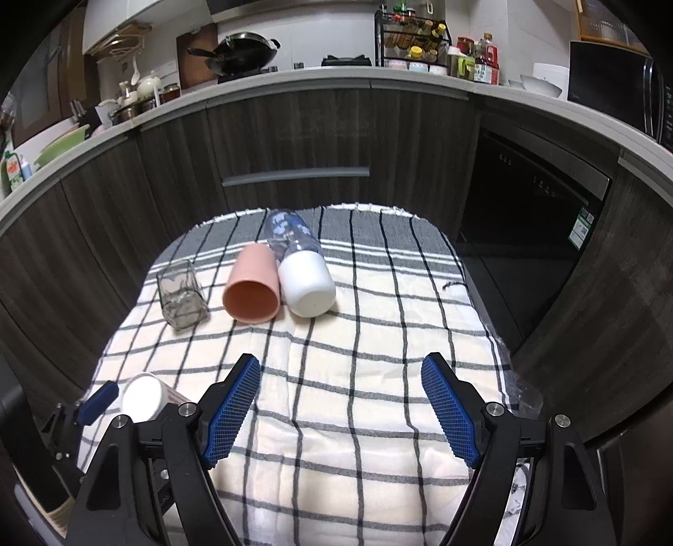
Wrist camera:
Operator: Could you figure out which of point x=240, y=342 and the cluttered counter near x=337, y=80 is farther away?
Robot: The cluttered counter near x=337, y=80.
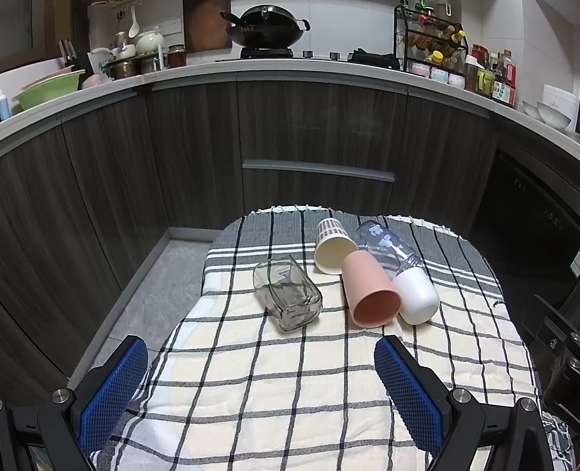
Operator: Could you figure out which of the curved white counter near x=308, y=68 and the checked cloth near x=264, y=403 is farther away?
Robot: The curved white counter.
